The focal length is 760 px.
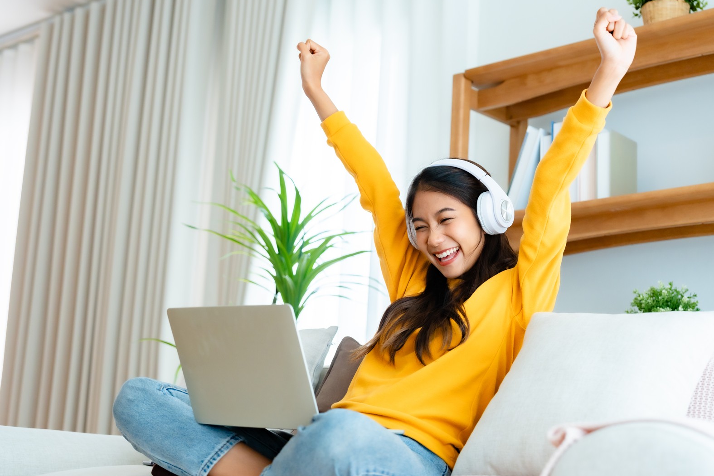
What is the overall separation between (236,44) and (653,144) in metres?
1.94

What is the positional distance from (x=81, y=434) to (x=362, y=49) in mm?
1817

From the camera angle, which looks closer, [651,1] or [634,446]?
[634,446]

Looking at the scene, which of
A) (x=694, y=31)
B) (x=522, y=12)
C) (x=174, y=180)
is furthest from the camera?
(x=174, y=180)

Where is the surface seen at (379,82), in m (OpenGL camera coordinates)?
(0.08, 0.59, -2.89)

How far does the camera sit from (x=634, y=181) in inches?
86.6

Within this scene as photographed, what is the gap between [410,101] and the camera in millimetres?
2715

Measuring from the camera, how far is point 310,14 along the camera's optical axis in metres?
3.14

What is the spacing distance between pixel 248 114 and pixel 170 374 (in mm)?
1193

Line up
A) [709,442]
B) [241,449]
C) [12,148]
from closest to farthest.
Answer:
[709,442] → [241,449] → [12,148]

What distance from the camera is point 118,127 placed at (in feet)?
12.9

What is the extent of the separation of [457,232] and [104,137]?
9.50 feet

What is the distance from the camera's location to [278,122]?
314 cm

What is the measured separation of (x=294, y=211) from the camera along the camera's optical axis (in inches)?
96.1

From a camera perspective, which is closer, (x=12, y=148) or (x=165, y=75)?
(x=165, y=75)

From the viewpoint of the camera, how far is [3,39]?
4.70m

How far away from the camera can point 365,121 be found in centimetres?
291

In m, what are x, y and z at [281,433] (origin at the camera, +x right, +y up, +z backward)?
(-0.14, -0.36, -1.39)

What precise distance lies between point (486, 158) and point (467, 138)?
0.99 ft

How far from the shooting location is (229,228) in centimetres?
333

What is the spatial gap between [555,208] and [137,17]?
3.11 metres

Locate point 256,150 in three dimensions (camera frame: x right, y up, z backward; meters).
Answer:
(-0.42, 0.37, -3.17)

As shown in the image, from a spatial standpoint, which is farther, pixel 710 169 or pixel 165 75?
pixel 165 75
